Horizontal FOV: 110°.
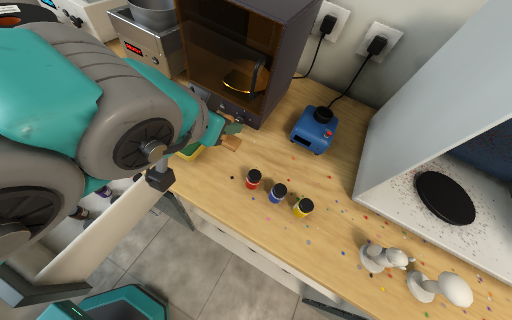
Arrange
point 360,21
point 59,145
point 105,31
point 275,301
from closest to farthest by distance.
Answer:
point 59,145 → point 360,21 → point 105,31 → point 275,301

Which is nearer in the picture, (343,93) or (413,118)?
(413,118)

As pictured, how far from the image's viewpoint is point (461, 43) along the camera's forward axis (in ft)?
1.109

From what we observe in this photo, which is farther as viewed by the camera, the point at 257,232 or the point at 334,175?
the point at 334,175

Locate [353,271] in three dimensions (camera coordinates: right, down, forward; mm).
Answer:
(190, 217, 351)

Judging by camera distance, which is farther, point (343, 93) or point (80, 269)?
point (343, 93)

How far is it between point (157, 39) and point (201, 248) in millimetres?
1046

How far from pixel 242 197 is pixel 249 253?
30.85 inches

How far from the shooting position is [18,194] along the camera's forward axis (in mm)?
72

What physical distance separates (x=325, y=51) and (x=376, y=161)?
41.2 centimetres

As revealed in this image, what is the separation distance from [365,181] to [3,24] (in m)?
1.000

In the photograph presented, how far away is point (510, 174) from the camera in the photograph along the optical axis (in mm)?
501

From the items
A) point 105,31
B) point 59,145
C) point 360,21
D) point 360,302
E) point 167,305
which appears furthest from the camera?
point 167,305

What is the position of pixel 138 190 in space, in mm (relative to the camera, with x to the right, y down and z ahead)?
(-288, 75, 442)

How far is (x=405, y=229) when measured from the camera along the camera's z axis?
0.416 metres

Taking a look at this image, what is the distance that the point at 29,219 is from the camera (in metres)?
0.085

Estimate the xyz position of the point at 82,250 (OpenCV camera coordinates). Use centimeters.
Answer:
(-36.0, 18.8, 37.4)

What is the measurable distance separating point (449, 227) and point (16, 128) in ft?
2.169

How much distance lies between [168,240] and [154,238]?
8.1 cm

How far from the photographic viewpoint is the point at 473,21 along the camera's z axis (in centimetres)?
33.9

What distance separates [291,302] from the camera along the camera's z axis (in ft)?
3.334

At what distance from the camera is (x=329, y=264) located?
1.149 feet

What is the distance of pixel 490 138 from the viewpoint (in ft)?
1.522
